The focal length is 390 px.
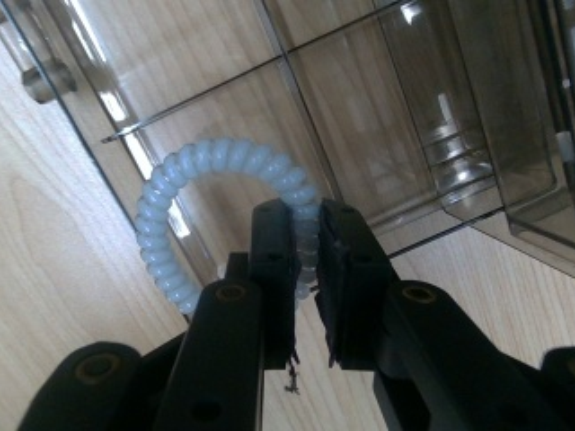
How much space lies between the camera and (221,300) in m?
0.069

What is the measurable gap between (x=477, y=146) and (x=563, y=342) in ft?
0.371

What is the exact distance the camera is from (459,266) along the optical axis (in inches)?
6.87

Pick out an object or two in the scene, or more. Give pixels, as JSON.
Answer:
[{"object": "brown see-through compartment box", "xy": [468, 108]}, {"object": "pale spiral ring", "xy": [169, 209]}]

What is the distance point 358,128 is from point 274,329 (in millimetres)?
95

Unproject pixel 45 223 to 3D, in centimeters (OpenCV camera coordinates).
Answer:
(-9.3, 0.3, 14.3)

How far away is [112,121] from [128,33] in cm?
3.0

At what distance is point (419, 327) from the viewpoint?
0.211ft

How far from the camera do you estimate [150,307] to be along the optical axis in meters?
0.159

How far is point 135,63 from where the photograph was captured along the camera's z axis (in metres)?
0.131

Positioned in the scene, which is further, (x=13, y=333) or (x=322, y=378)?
(x=322, y=378)

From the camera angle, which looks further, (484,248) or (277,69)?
(484,248)

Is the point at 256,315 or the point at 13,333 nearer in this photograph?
the point at 256,315

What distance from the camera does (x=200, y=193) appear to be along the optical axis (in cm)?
14.8

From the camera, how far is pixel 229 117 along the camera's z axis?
0.141 m

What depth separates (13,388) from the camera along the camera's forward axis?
0.161 meters

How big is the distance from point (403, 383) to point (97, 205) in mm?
123

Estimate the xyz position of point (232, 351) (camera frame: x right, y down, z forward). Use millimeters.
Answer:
(-8, 20, 58)
